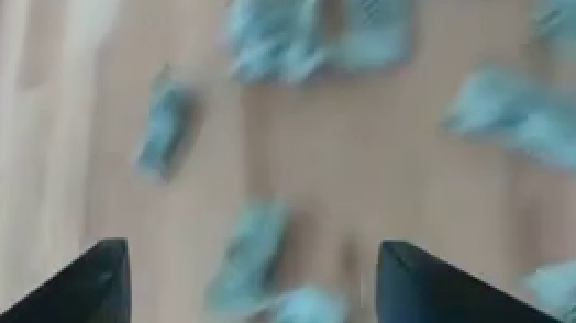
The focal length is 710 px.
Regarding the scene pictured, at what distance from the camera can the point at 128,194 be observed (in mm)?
359

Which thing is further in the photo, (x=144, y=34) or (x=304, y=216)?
(x=144, y=34)

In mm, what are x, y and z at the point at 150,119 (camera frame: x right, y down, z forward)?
(-72, -22, 363)

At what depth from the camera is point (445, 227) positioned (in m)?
0.275

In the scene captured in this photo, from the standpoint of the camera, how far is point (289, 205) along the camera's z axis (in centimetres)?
31.1

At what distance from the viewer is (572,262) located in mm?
246

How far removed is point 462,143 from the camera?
28.3 cm

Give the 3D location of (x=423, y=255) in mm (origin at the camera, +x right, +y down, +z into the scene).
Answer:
(18, 13, 104)

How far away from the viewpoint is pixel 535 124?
0.264 meters

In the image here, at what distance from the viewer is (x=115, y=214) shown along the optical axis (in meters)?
0.358

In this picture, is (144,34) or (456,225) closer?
(456,225)

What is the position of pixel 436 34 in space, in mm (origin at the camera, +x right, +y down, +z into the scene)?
(60, -53, 306)

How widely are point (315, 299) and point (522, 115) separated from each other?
0.331 ft

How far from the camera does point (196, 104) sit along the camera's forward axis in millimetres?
357

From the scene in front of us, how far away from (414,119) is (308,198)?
0.177ft

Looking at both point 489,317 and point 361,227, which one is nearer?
point 489,317

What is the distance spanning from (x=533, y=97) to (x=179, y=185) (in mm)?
163

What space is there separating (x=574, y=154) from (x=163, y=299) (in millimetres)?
180

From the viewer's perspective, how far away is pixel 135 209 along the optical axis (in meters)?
0.352

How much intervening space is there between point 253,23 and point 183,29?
0.052 metres

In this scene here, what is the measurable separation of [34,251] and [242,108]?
0.472 feet

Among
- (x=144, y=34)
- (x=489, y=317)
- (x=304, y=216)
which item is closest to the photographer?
(x=489, y=317)

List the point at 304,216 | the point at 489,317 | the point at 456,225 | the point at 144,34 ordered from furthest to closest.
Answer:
the point at 144,34
the point at 304,216
the point at 456,225
the point at 489,317
